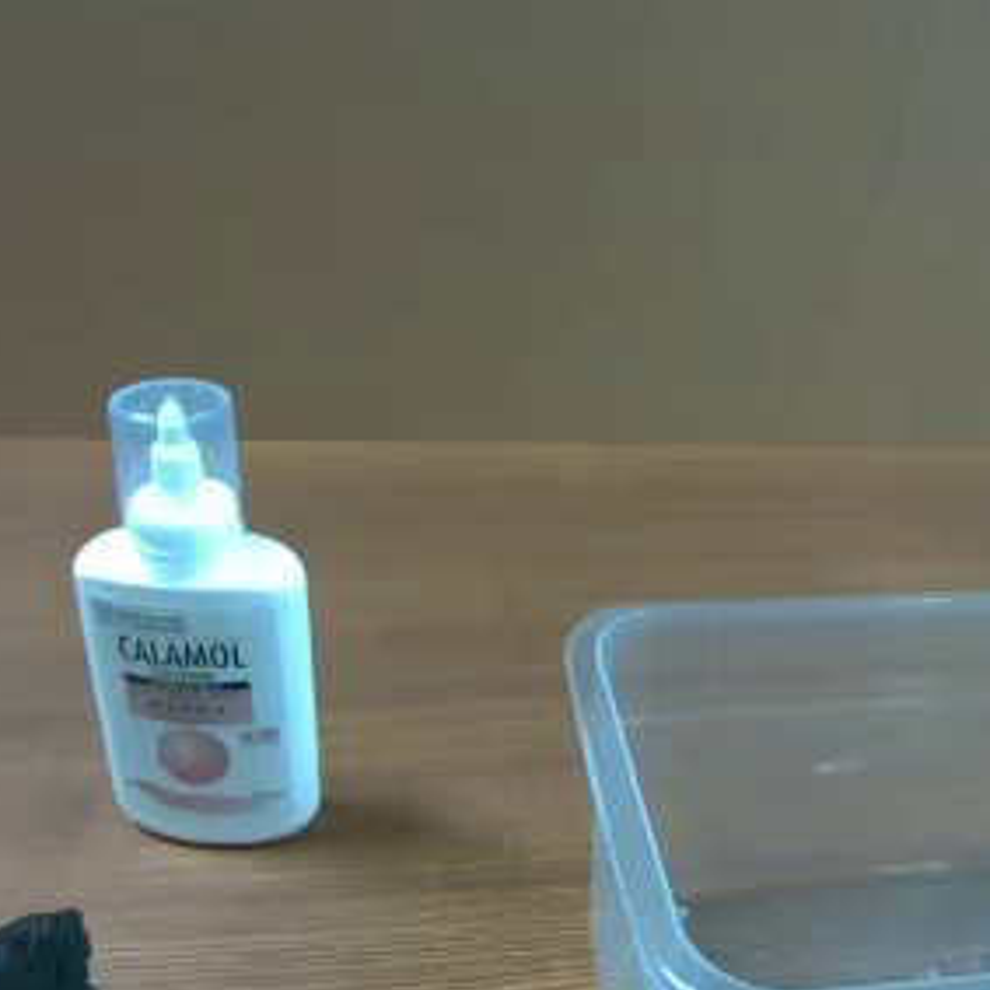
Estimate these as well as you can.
From the viewpoint of this photo, the container at <949, 795> is 13.7 in away.
The small Calamol bottle is approximately 2.4 in in width.
